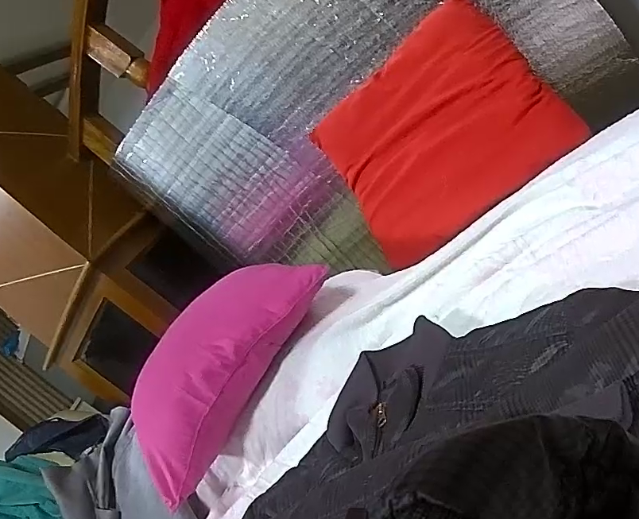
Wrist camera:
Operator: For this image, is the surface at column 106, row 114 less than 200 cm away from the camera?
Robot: Yep.
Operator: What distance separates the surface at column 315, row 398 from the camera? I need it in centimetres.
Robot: I'd estimate 63.8 cm.
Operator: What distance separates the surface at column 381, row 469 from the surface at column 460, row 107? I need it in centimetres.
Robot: It comes to 60.4 cm.
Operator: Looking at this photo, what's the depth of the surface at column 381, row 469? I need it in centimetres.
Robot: About 32.9 cm.
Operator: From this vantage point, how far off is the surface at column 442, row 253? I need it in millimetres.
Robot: 639 mm, roughly.
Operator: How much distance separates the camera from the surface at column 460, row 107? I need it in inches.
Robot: Around 29.2 in.
